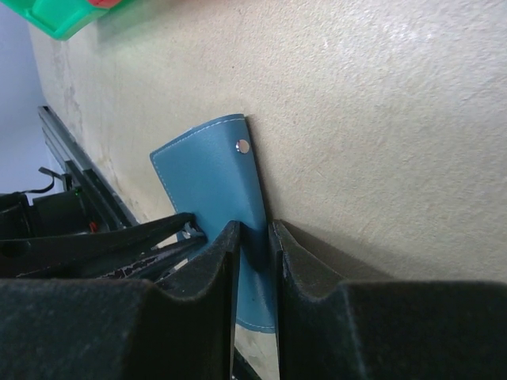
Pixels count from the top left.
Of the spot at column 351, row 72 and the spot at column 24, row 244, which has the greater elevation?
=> the spot at column 24, row 244
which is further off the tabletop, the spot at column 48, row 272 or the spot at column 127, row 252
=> the spot at column 48, row 272
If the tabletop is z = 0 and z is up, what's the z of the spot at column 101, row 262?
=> 7.1 cm
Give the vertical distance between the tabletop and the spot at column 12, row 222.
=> 9.8 cm
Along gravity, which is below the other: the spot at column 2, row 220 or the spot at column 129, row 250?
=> the spot at column 129, row 250
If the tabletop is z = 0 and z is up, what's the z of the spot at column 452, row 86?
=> 0.0 cm
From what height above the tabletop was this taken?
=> 9.7 cm
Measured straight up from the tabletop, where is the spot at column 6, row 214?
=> 10.1 cm
